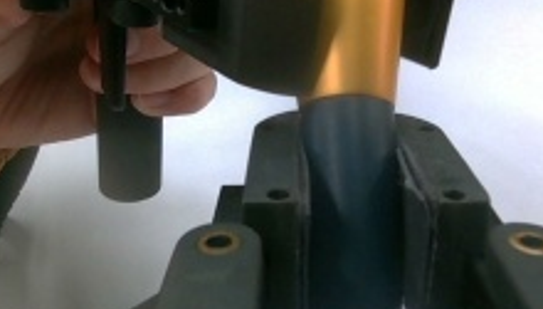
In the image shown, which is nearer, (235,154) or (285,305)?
(285,305)

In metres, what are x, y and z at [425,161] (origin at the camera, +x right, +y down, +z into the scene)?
(0.023, 0.001, 0.079)

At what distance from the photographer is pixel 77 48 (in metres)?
0.200

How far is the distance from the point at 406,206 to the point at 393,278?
0.41 inches

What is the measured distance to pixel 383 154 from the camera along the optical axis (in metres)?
0.080

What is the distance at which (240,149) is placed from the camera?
1.209ft

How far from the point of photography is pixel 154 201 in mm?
335

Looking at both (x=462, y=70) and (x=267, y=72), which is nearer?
(x=267, y=72)

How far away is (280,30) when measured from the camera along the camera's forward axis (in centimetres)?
8.6

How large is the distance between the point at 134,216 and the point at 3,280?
0.075 metres

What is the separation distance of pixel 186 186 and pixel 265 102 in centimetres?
11.3

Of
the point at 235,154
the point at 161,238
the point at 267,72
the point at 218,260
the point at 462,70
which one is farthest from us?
the point at 462,70

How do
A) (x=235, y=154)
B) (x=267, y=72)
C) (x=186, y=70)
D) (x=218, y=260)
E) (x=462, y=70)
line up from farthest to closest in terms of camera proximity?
1. (x=462, y=70)
2. (x=235, y=154)
3. (x=186, y=70)
4. (x=267, y=72)
5. (x=218, y=260)

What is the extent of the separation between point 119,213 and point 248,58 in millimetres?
262

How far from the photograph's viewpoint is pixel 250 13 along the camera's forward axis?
3.36 inches

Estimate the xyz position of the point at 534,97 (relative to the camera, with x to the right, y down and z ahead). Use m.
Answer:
(0.174, -0.038, 0.344)

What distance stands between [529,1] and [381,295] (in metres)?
0.506

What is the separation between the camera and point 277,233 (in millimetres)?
72

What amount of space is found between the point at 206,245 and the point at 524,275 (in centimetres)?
3.7

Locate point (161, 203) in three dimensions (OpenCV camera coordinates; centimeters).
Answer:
(-6.6, 2.9, 33.0)

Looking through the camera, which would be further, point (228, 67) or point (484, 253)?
point (228, 67)

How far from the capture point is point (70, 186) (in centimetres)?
37.1

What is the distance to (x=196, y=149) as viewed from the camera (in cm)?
38.0
